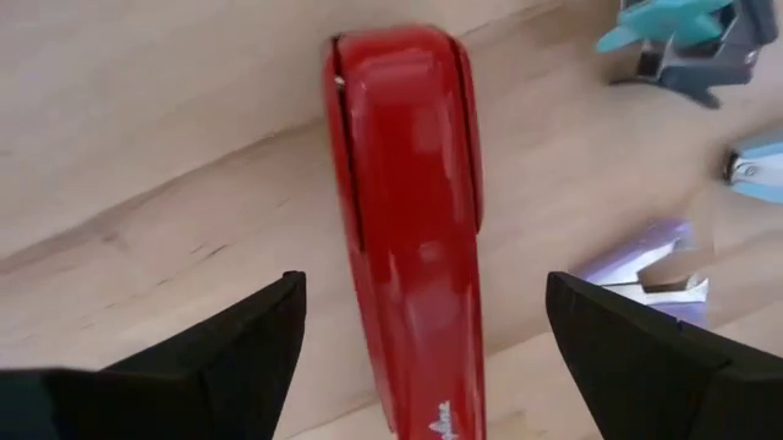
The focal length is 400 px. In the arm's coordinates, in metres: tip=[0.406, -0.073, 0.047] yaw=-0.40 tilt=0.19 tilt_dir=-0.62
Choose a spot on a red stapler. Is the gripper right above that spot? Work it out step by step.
Red stapler: at (410, 232)
Going straight down, the gripper lands at: (430, 291)
Error right in the picture ~ -0.005 m
Error up in the picture ~ 0.017 m
Picture right, in the arm's axes = (cos(yaw), sin(yaw)) = (cos(-0.40), sin(-0.40)) = (0.921, -0.389)
Picture up, in the arm's axes = (-sin(yaw), cos(yaw)) = (0.389, 0.921)
Move = error right * picture right + error up * picture up = -0.005 * (0.921, -0.389) + 0.017 * (0.389, 0.921) = (0.002, 0.018) m
Target = tip + move = (0.406, -0.073) + (0.002, 0.018) = (0.408, -0.055) m
Distance to move = sqrt(0.002**2 + 0.018**2) = 0.018 m
Lined up (within 0.02 m)? 0.018 < 0.02, so yes
